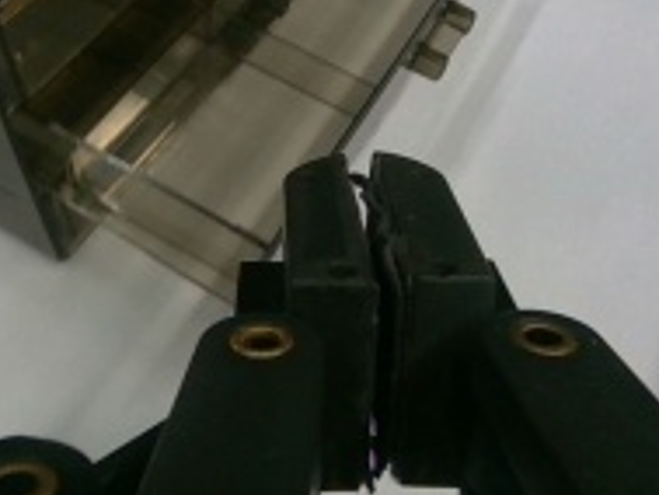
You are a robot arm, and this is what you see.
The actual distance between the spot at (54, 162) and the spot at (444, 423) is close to 0.15 m.
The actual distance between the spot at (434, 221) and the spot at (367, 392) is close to 0.02 m.
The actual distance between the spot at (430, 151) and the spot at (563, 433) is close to 0.23 m.
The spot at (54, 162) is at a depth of 0.20 m.
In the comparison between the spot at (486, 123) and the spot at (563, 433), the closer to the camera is the spot at (563, 433).
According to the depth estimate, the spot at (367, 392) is 0.08 m from the camera.
